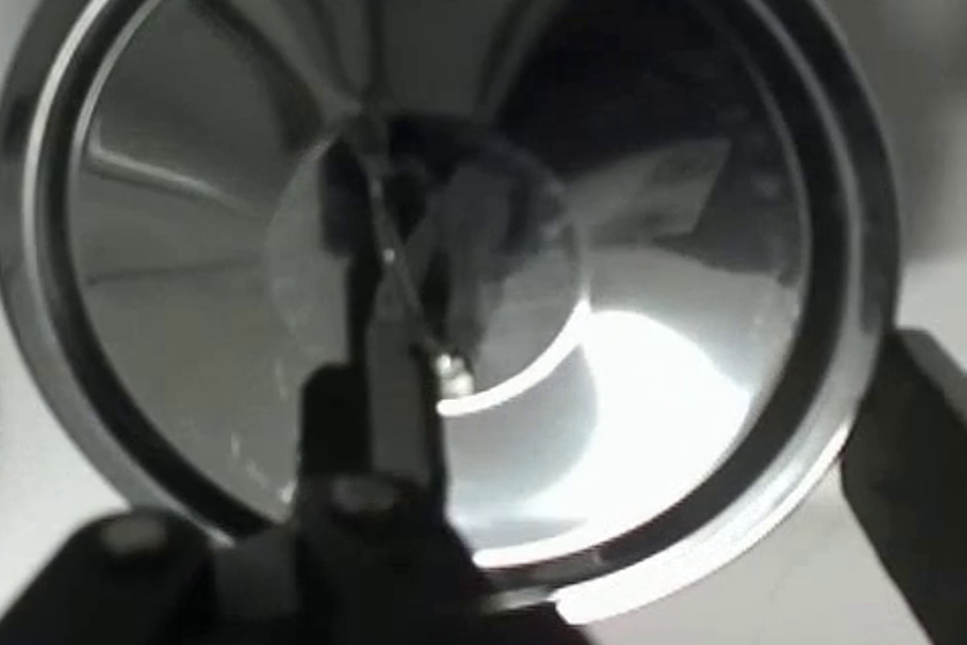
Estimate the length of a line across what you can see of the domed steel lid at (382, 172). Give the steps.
True size: about 9.7 cm
Endpoints: (10, 82), (892, 297)
Size in the image = sqrt((892 - 10)^2 + (297 - 82)^2) = 908 px
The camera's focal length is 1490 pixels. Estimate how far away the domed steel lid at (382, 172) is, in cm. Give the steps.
Depth = focal length * true size / size in the image = 1490 * 9.7 / 908 = 15.9 cm
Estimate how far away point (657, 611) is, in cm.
22.0
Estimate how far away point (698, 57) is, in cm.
14.8
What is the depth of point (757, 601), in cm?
21.5
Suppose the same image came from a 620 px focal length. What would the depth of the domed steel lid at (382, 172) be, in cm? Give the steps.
Depth = focal length * true size / size in the image = 620 * 9.7 / 908 = 6.6 cm
